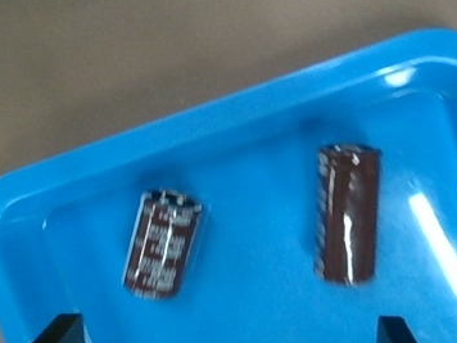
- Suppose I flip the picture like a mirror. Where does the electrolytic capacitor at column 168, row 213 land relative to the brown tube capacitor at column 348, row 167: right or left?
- right
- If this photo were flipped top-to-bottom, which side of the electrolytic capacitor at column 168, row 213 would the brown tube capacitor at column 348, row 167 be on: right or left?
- right
